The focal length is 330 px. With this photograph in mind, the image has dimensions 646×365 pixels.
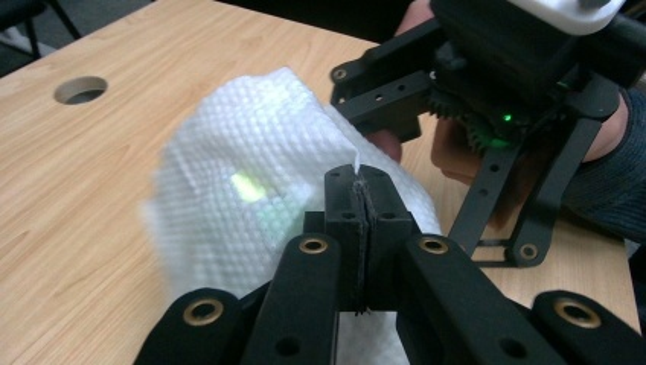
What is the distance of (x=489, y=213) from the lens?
0.119m

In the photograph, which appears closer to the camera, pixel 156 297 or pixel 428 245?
pixel 428 245

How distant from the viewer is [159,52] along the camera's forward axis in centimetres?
39.4

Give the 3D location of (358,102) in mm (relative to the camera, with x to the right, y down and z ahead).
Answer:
(16, -36, 147)

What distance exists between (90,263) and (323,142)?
20.5 centimetres

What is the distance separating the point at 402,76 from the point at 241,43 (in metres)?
0.325

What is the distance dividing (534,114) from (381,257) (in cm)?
8.3

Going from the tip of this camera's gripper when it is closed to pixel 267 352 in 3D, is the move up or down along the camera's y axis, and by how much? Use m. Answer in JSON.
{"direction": "down", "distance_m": 0.017}

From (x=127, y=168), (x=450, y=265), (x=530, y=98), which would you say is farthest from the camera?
(x=127, y=168)

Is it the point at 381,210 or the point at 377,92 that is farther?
the point at 377,92

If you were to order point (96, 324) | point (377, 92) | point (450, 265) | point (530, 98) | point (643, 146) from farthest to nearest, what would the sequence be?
point (96, 324), point (643, 146), point (377, 92), point (530, 98), point (450, 265)

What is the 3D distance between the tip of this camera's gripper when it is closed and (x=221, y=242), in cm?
5.0

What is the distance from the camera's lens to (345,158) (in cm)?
11.4

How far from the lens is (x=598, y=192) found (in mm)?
195

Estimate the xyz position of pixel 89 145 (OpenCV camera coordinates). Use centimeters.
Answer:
(-20.9, -3.4, 29.3)

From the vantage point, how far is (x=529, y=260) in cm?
11.2

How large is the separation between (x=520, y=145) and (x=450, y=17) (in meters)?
0.055

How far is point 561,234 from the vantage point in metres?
0.256

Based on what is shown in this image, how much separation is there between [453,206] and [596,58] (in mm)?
189

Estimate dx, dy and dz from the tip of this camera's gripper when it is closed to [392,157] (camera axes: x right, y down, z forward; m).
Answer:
(0.024, -0.020, 0.049)

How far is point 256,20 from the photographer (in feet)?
1.505

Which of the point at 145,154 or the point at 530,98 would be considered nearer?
the point at 530,98

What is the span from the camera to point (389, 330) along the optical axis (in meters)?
0.088

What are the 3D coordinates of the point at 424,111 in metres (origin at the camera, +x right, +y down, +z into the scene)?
(0.046, -0.033, 0.151)

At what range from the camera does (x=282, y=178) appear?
11.3 cm

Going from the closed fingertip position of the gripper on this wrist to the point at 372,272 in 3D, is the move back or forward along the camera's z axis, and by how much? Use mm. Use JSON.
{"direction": "back", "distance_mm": 35}

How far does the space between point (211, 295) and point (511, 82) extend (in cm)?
11.3
